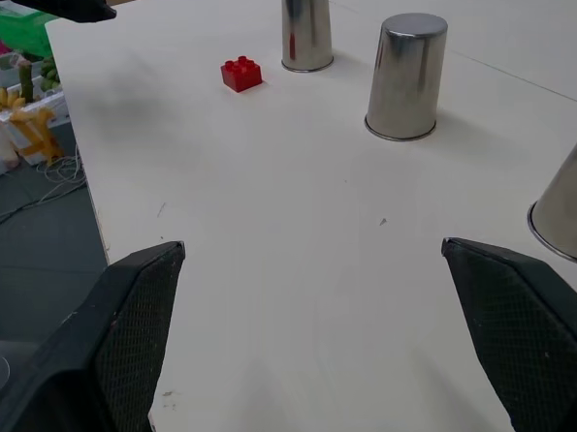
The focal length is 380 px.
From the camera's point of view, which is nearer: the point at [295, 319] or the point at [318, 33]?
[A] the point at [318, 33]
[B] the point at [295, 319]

B

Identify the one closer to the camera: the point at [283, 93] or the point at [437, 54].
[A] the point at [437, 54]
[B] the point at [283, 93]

A

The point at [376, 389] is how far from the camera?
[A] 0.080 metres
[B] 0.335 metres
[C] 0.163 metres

C

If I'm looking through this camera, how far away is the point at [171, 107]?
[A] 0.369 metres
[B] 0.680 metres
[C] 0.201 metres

A

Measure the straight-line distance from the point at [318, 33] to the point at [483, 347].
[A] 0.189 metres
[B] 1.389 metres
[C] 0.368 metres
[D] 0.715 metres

C

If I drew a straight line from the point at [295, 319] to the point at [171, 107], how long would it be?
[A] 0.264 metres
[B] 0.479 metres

A

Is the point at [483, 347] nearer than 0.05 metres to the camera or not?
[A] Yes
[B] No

B

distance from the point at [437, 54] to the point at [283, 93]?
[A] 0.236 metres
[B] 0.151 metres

B

